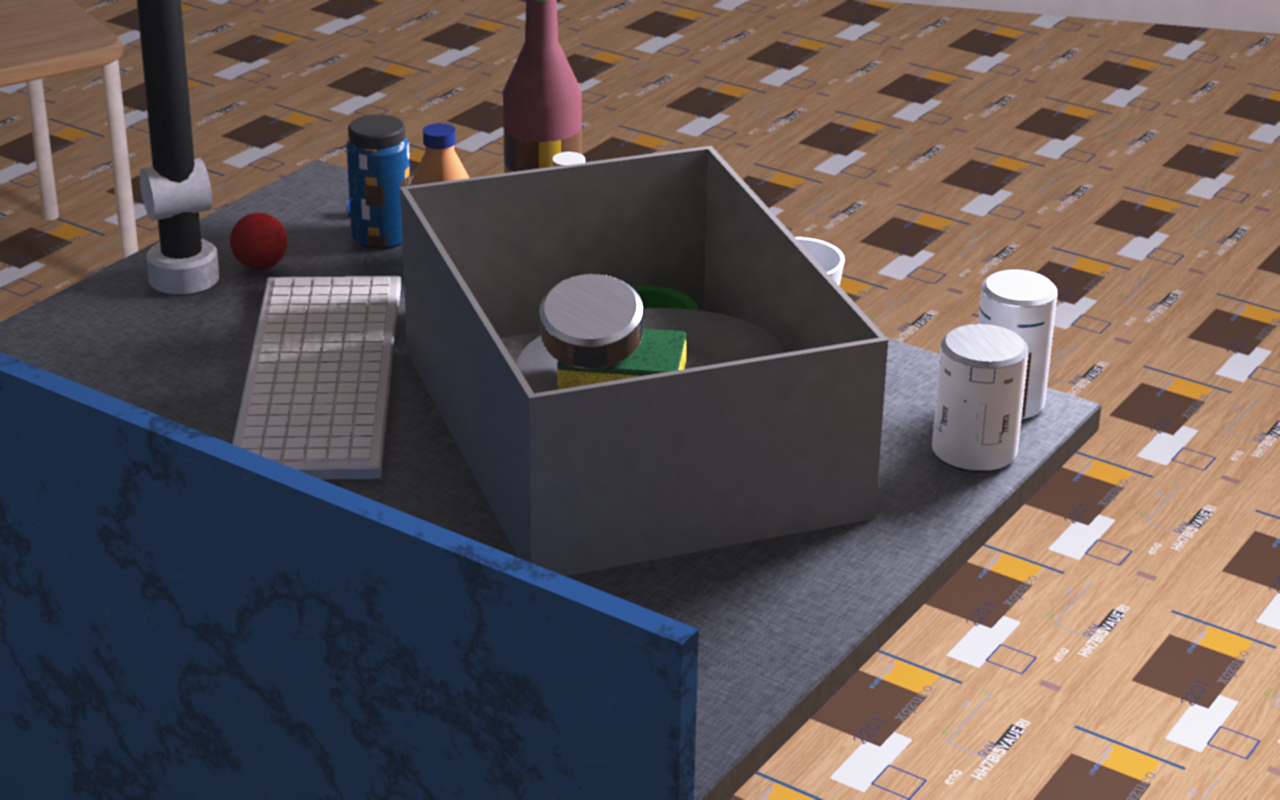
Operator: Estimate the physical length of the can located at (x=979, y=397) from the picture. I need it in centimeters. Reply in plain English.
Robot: End to end, the can located at (x=979, y=397) spans about 13 centimeters.
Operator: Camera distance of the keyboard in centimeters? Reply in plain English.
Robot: The camera depth at the keyboard is 215 centimeters.
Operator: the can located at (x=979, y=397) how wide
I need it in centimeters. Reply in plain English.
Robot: The span of the can located at (x=979, y=397) from edge to edge is 7 centimeters.
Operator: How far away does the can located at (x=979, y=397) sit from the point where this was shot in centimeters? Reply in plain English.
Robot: The can located at (x=979, y=397) is at a depth of 201 centimeters.
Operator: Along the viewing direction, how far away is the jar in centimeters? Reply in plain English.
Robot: Measured from the camera, the jar is 236 centimeters away.
